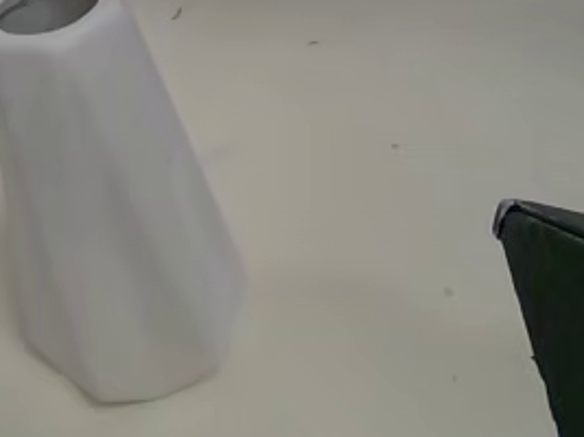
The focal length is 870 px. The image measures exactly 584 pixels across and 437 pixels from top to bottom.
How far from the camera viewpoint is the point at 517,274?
10.8 centimetres

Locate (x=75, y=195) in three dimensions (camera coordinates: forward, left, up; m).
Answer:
(0.246, 0.063, 0.007)

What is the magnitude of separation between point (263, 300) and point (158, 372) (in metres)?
0.060

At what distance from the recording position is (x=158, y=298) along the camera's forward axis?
0.914 ft

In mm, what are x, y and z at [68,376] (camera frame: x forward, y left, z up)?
(311, 81, -58)

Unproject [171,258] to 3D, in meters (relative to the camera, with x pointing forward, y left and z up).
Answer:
(0.275, 0.038, -0.013)

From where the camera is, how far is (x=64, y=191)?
244mm

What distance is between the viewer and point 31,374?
32.3cm

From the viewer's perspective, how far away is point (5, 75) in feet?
0.726

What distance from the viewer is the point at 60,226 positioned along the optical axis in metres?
0.253

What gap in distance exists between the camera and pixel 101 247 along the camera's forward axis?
0.259 meters

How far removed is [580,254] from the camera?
3.67 inches

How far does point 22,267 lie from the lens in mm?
282
